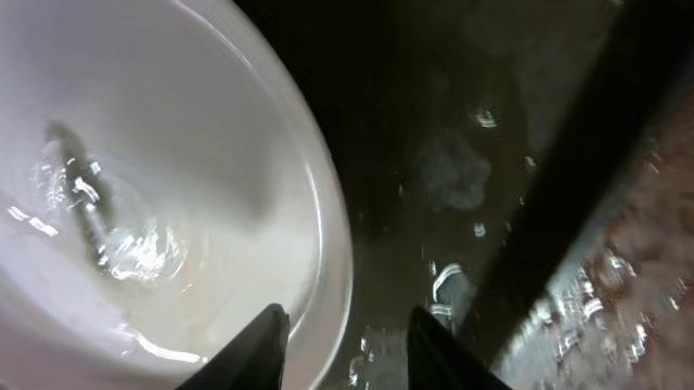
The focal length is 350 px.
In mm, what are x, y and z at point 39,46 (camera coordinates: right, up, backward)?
(-98, 48, -113)

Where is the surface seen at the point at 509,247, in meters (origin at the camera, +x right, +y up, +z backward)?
(0.053, -0.017, -0.111)

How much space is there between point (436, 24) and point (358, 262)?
78 millimetres

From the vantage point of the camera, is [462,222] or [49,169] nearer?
[462,222]

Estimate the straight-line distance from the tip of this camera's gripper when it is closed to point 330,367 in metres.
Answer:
0.06

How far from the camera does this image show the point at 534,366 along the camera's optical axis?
0.12 metres

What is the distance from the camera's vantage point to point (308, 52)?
0.336ft

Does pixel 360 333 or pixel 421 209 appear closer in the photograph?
pixel 421 209

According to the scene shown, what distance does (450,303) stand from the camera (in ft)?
0.40

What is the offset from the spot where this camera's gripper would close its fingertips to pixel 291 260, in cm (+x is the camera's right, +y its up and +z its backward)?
(-1.9, 1.1, -3.2)

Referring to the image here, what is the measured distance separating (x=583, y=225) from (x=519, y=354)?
0.172 feet

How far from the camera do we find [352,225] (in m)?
0.12

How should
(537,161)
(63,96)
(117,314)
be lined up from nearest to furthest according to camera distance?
(537,161), (63,96), (117,314)

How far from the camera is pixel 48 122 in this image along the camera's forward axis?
0.415ft

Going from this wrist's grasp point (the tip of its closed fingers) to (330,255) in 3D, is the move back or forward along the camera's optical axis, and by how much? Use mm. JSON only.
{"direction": "forward", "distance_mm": 29}

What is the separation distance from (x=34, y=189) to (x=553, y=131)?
18.4 cm

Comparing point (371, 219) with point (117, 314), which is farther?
point (117, 314)

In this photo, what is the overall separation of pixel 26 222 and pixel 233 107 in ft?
0.34

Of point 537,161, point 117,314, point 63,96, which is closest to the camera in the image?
point 537,161

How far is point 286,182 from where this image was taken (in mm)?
118

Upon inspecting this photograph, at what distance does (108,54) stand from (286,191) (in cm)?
7.2

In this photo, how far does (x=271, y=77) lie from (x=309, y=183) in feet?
0.12

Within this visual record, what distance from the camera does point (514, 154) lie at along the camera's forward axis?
10.2cm

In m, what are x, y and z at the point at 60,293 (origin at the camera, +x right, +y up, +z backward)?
(-0.121, -0.043, -0.149)

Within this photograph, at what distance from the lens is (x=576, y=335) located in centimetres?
11.8

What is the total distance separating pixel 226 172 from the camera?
0.12 metres

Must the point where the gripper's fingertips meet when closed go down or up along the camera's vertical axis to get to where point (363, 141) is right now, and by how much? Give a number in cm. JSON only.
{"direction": "up", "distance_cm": 5.1}
